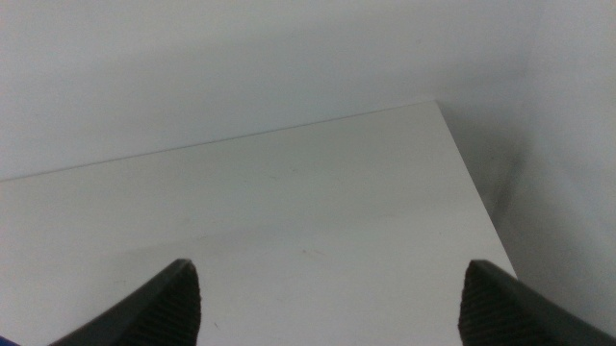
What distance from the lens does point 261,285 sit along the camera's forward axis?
0.52 metres

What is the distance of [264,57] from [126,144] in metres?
0.26

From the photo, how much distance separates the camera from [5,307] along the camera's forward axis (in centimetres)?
54.9

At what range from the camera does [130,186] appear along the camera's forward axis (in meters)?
0.65

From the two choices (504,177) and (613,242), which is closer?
(613,242)

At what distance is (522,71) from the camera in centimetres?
64.4

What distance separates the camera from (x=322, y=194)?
58.9 cm

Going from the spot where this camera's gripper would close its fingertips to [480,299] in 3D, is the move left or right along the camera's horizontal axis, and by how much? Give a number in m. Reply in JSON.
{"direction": "right", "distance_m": 0.035}

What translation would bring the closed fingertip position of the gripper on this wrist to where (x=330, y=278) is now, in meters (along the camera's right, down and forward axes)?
(0.020, 0.094, 0.396)

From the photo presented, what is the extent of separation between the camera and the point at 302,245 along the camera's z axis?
1.790ft

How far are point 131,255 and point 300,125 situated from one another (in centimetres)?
30.4

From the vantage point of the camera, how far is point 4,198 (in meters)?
0.67

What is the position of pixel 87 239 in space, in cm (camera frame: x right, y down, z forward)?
(-30.2, 9.3, 59.8)

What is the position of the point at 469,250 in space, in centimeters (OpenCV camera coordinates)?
(18.8, 9.2, 51.1)

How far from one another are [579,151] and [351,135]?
0.30 metres

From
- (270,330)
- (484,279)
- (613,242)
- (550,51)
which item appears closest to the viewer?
(484,279)

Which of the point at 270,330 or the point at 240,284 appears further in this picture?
the point at 240,284

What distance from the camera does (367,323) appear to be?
18.79 inches

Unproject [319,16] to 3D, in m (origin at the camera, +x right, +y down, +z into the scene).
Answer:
(0.013, -0.195, 0.547)

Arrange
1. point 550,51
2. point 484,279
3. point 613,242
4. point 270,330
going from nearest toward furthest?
1. point 484,279
2. point 270,330
3. point 613,242
4. point 550,51

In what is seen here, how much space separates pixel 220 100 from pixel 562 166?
490 mm

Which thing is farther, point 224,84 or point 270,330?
point 224,84

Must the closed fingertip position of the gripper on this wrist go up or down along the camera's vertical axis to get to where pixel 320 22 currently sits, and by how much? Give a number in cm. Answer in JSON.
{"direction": "up", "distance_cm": 22.1}

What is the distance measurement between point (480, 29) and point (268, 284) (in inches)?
17.07

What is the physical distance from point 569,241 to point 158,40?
2.062 feet

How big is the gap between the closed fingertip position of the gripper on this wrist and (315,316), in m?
0.39

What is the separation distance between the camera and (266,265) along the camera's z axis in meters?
0.54
